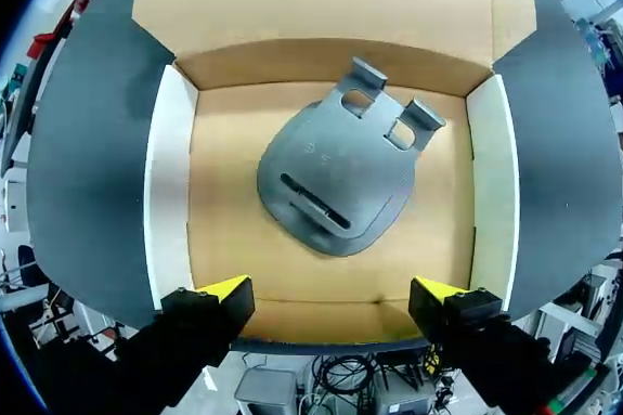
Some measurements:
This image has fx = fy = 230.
The dark grey metal phone stand seen at 336,171 measures 8.1 centimeters across.
The distance between the lens and the dark grey metal phone stand seen at 336,171 is 11.0 centimeters.
